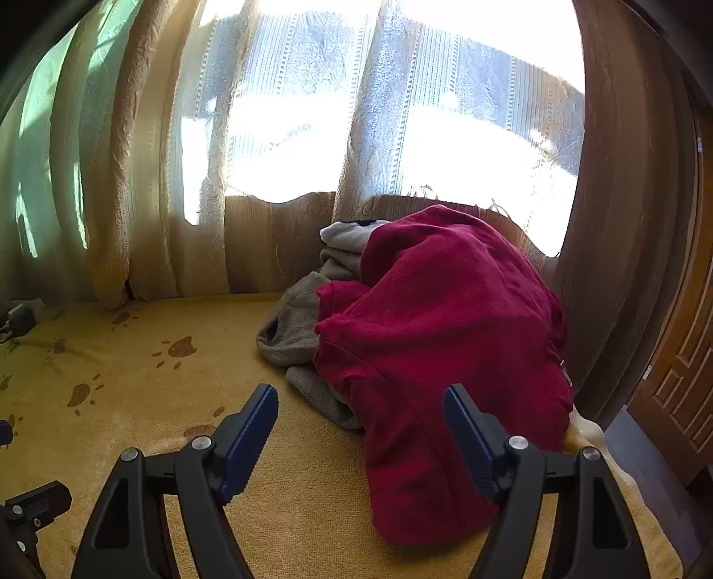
* **red garment (x, y):** <441, 339>
